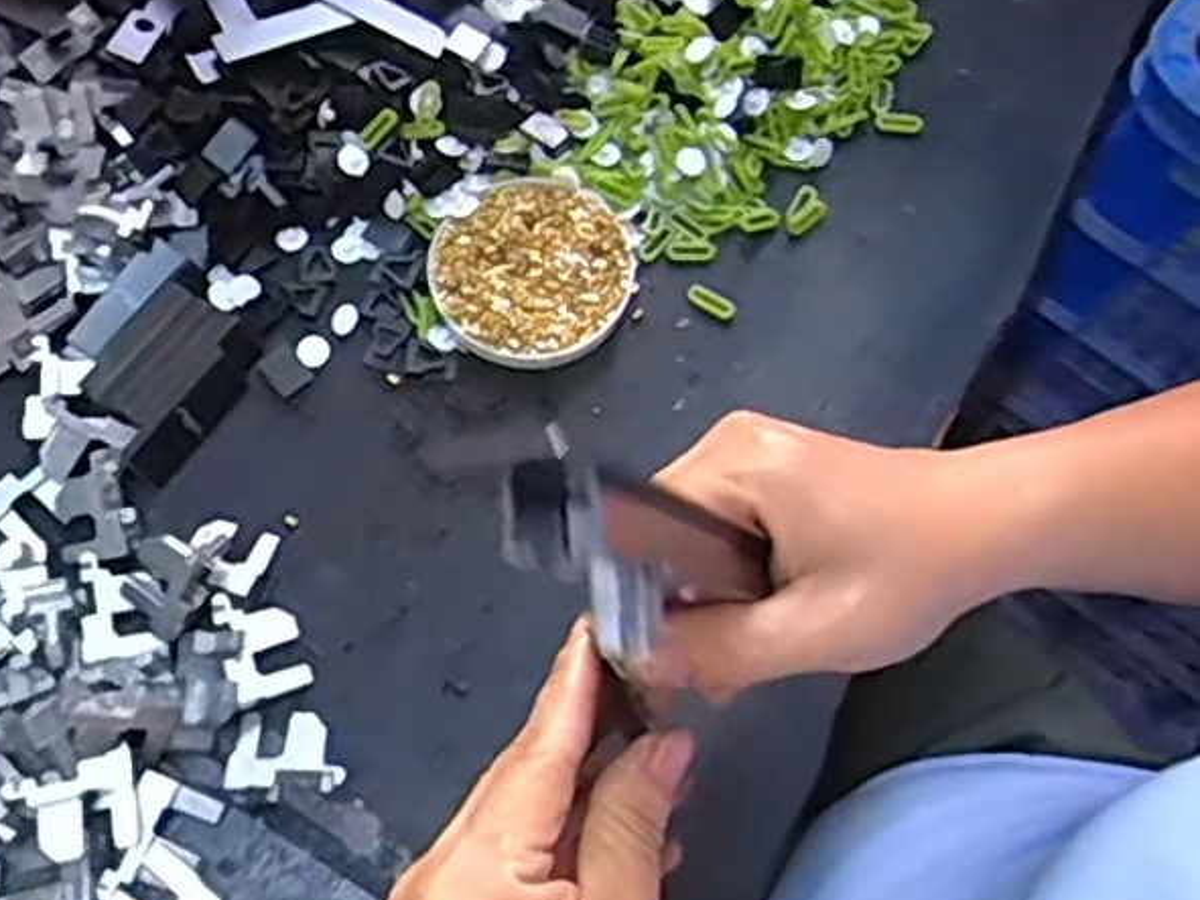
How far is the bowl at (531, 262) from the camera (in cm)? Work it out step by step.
Endpoints: (426, 270), (638, 270)
Real size ≈ 8.1 cm
Size in the image = 638 - 426 = 212 px
Focal length ≈ 1210 px
Depth = focal length * real size / size in the image = 1210 * 8.1 / 212 = 46.2 cm
